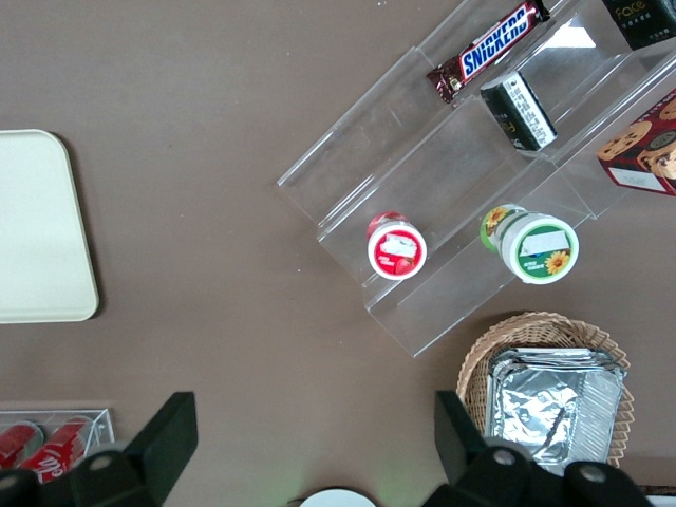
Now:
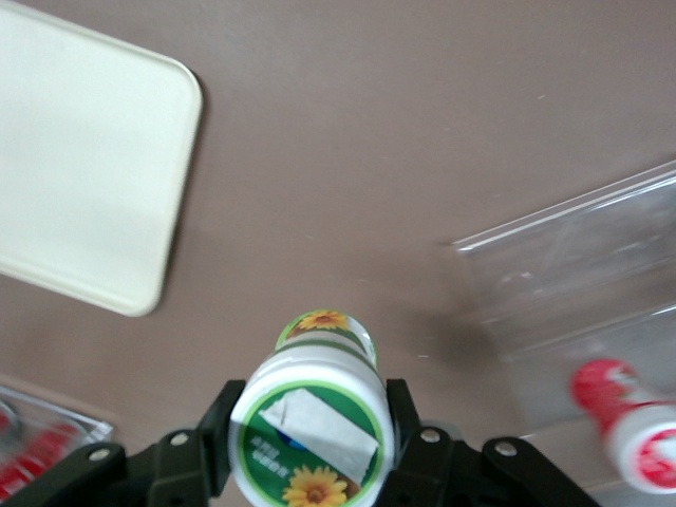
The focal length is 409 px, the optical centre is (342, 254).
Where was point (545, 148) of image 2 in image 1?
[308, 88]
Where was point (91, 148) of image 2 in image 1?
[8, 212]
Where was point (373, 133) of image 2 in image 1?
[189, 125]
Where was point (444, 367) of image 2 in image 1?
[316, 272]
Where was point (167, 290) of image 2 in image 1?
[104, 293]
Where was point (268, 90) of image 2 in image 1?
[107, 124]
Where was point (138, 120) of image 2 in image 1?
[32, 180]
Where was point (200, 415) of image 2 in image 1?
[166, 377]
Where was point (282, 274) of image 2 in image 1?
[175, 249]
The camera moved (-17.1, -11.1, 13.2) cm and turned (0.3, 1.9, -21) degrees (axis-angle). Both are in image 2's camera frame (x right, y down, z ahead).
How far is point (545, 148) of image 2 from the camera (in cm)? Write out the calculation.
In image 1: (308, 88)
Lens distortion: small
Without the rotation = (308, 88) rotated by (-0.3, -1.9, 21) degrees = (356, 87)
Disparity in x = 356 - 545 = -189 px
Pixels from centre = 356 - 342 = 14 px
Depth = (focal length * move right - pixels from centre * move ahead) / disparity = (409 * (-17.1) - 14 * 13.2) / (-189) = (-6993.9 - 184.8) / (-189) = -7178.7 / (-189) = 38.0 cm
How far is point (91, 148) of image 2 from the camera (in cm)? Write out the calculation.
In image 1: (8, 212)
Lens distortion: small
Without the rotation = (8, 212) rotated by (-0.3, -1.9, 21) degrees = (24, 91)
Disparity in x = 24 - 91 = -67 px
Pixels from centre = 24 - 342 = -318 px
Depth = (focal length * move right - pixels from centre * move ahead) / disparity = (409 * (-17.1) - (-318) * 13.2) / (-67) = (-6993.9 - (-4197.6)) / (-67) = -2796.3 / (-67) = 41.7 cm
